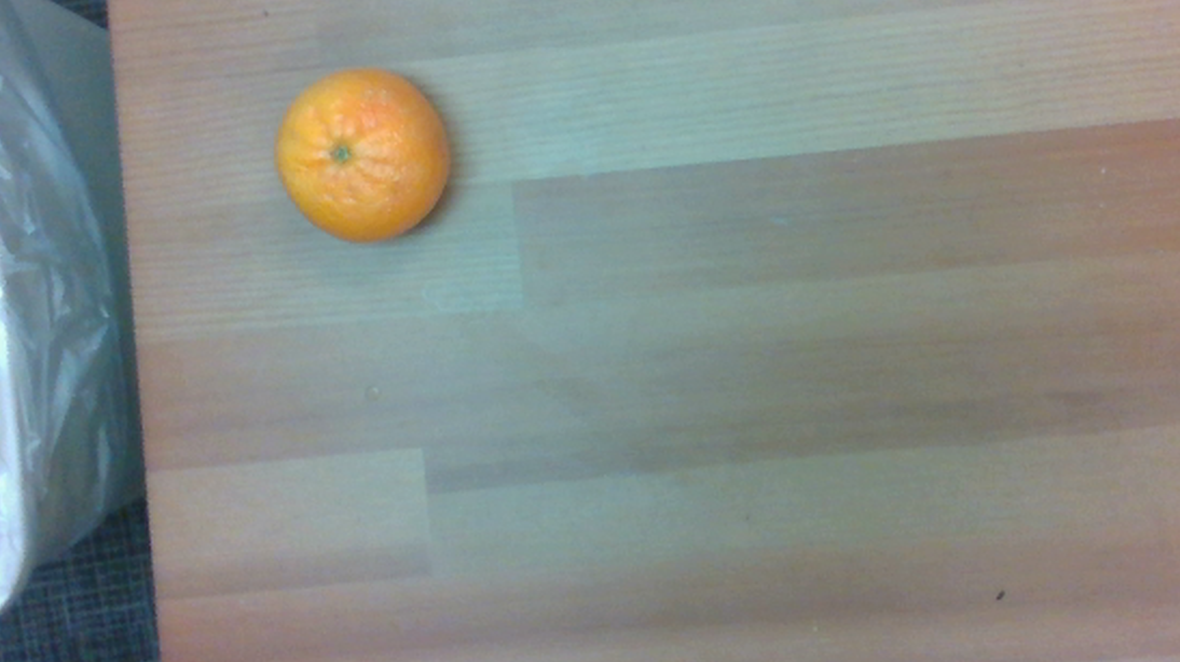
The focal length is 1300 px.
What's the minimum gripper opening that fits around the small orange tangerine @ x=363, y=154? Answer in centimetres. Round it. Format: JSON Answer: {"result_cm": 5}
